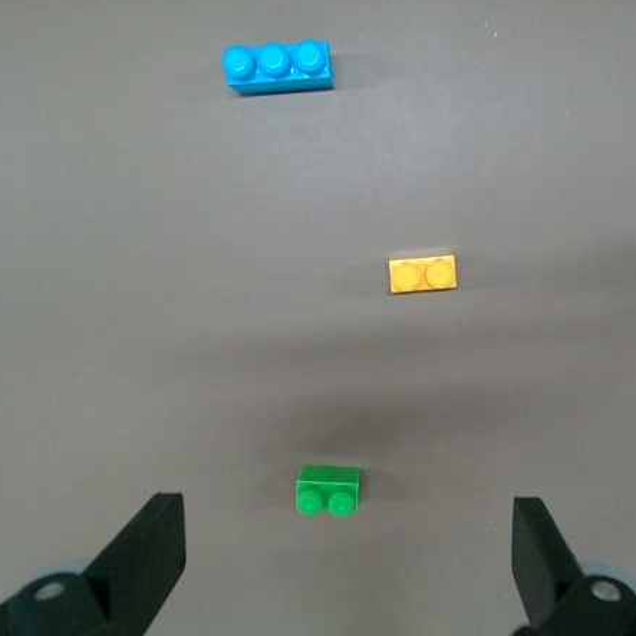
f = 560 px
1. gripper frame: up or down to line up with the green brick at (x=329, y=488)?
down
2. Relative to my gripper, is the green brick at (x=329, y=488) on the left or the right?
left
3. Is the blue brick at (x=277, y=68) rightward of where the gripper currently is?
no
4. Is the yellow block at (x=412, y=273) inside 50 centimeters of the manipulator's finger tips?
yes
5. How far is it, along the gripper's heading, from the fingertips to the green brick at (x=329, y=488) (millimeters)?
383 millimeters
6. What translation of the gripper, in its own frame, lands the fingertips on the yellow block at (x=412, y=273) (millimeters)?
right by 35 millimeters, then up by 53 millimeters, then forward by 370 millimeters
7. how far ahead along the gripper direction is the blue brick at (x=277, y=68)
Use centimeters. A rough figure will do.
34 centimeters
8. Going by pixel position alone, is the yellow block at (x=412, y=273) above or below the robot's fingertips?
above
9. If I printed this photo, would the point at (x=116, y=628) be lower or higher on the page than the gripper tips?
lower
